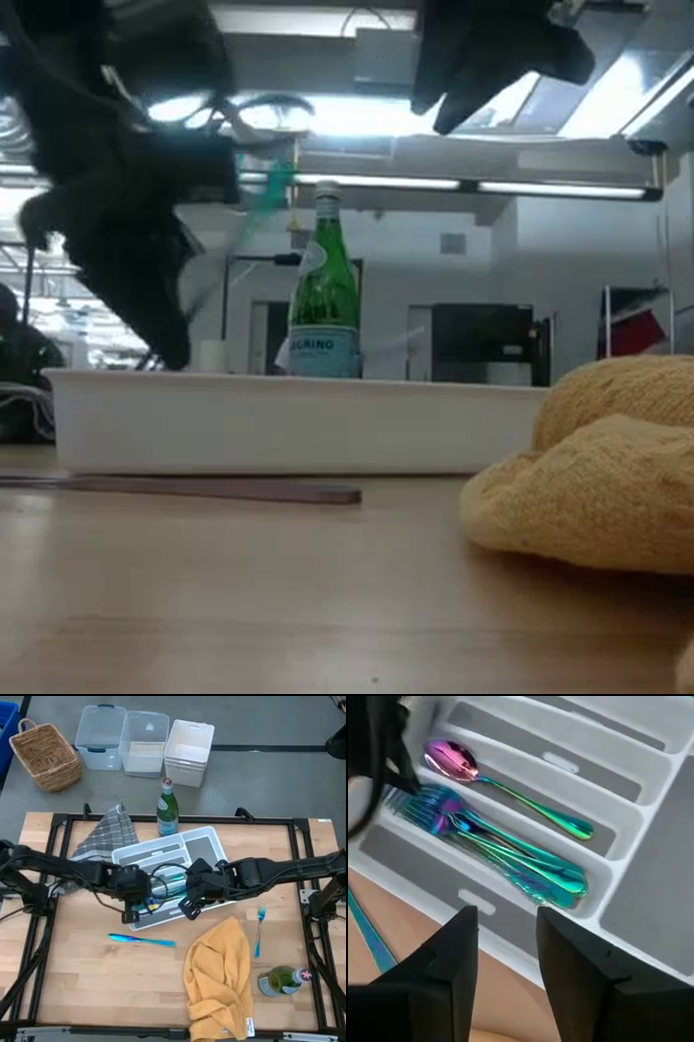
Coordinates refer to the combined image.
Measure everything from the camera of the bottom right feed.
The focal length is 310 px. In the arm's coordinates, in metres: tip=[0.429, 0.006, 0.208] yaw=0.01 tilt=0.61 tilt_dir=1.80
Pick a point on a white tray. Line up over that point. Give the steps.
White tray: at (673, 822)
Going straight down, the gripper lands at: (524, 936)
Gap right in the picture ≈ 0.157 m
Gap up in the picture ≈ 0.113 m
Picture right, in the arm's axes = (cos(yaw), sin(yaw)) = (cos(0.01), sin(0.01)) = (1.000, 0.010)
Picture up, in the arm's axes = (-sin(yaw), cos(yaw)) = (-0.010, 1.000)
Move = gap right × picture right + gap up × picture up = 0.157 × (1.000, 0.010) + 0.113 × (-0.010, 1.000) = (0.156, 0.115) m
Target = tip + move = (0.429, 0.006) + (0.156, 0.115) = (0.585, 0.121) m
Distance to move = √(0.156² + 0.115²) = 0.194 m
Lined up before moving (within 0.02 m)? 0.194 ≥ 0.02, so no
